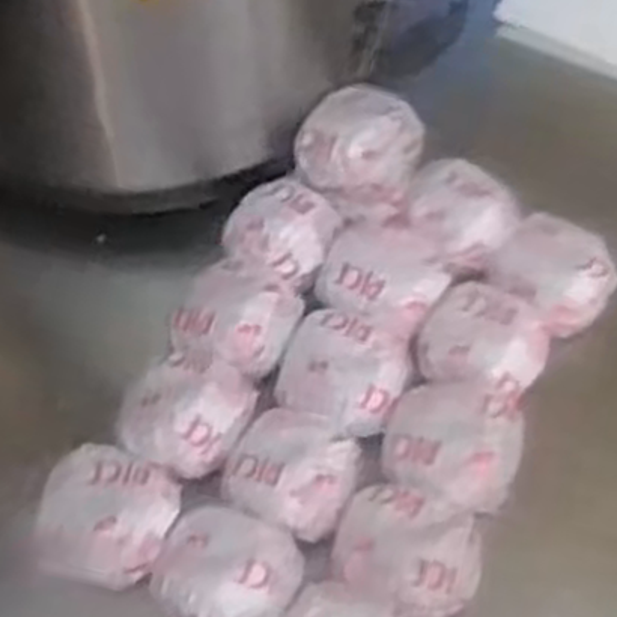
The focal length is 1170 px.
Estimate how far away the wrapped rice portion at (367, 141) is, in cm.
78.2
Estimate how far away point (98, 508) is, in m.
0.665
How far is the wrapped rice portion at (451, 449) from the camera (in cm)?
70.4
